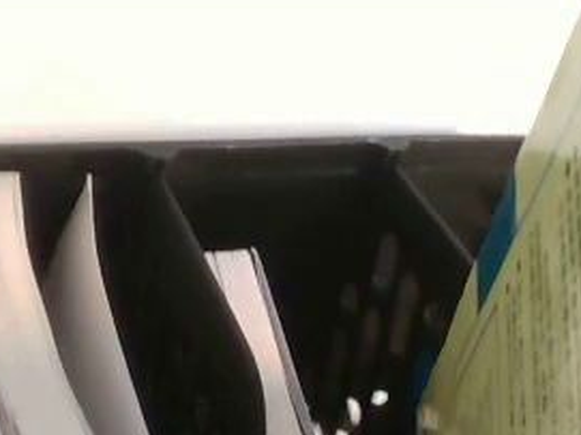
The spot at pixel (13, 7) lies at roughly 33.3 cm from the camera.
The spot at pixel (82, 397) lies at roughly 30.2 cm from the camera.
The spot at pixel (140, 305) lies at roughly 36.4 cm from the camera.
The spot at pixel (9, 26) lies at roughly 33.5 cm from the camera.
The spot at pixel (65, 3) lies at roughly 34.1 cm from the camera.
The spot at pixel (54, 9) lies at roughly 34.0 cm from the camera.
Looking through the camera, the spot at pixel (61, 73) is about 35.2 cm away.
Measured in 3D, the distance from the spot at pixel (13, 7) to the spot at pixel (54, 9) is 1.2 cm.
